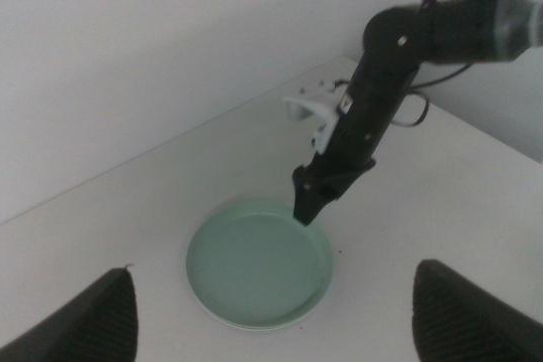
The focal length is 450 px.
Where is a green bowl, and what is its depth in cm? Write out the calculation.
Location: (257, 263)
Edges: (201, 225), (314, 305)
Size in the image = sqrt((314 - 201)**2 + (305 - 225)**2) = 138 px
Physical size ~ 19.3 cm
Depth = focal length * physical size / size in the image = 450 * 19.3 / 138 = 62.9 cm
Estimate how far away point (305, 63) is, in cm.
91.8
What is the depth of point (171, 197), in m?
0.706
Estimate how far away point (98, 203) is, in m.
0.694
